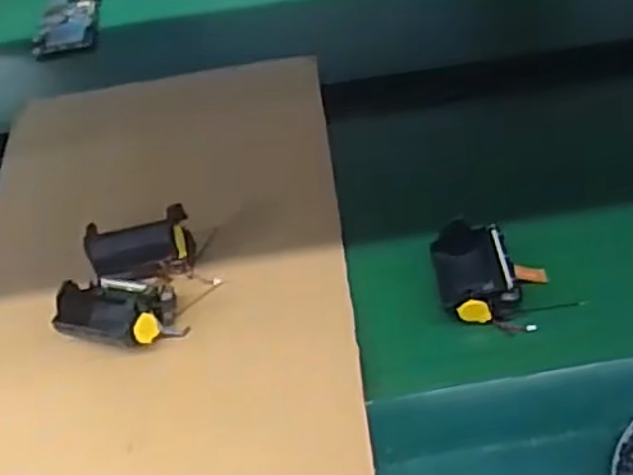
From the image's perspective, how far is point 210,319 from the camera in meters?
0.538

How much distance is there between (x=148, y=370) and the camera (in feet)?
1.702

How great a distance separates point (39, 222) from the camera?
60.9 centimetres

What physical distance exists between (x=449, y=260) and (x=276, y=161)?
186mm

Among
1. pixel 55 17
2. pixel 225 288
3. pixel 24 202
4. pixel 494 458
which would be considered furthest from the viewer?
pixel 55 17

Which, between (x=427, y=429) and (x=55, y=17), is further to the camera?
(x=55, y=17)

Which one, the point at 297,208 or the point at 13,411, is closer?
the point at 13,411

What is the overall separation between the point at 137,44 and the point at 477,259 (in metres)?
0.539

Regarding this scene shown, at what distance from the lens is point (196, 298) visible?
552mm

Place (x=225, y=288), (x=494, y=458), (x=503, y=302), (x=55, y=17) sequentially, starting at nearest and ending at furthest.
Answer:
(x=494, y=458), (x=503, y=302), (x=225, y=288), (x=55, y=17)

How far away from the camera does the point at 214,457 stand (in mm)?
463

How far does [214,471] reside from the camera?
0.456 meters

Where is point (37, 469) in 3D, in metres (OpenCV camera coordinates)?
(-0.177, 0.147, 0.487)

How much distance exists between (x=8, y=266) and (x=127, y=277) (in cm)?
10.5

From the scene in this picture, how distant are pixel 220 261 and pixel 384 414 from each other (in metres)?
0.185

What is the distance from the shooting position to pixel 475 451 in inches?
17.52

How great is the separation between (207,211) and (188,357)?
138 mm

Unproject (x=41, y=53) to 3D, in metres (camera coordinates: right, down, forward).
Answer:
(-0.298, -0.202, 0.807)

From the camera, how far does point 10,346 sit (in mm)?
559

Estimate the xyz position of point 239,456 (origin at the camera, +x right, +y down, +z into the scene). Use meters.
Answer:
(-0.047, 0.135, 0.460)

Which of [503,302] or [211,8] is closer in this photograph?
[503,302]

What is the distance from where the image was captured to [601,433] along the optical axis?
1.452 feet

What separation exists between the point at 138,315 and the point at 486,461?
249 mm
